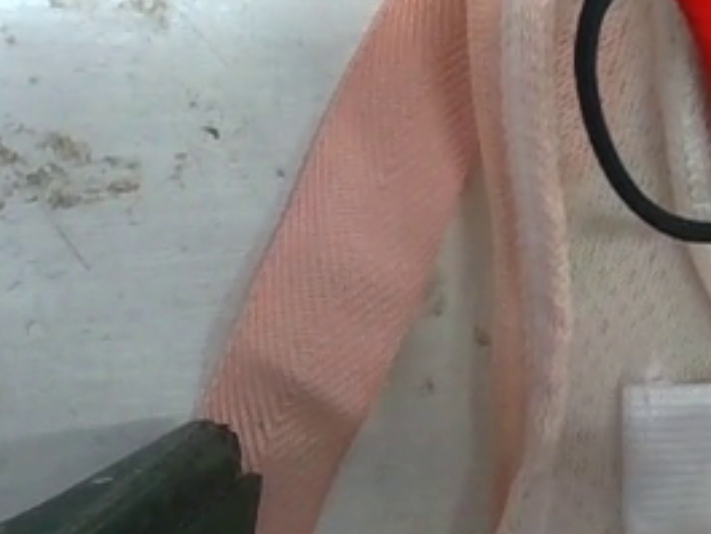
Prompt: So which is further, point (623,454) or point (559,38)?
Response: point (623,454)

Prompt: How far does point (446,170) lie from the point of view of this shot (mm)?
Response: 157 mm

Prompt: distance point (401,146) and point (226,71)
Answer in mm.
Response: 24 mm

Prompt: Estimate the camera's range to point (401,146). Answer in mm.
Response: 155 mm

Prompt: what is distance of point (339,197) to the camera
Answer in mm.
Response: 154 mm

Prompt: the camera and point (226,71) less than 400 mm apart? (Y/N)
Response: Y

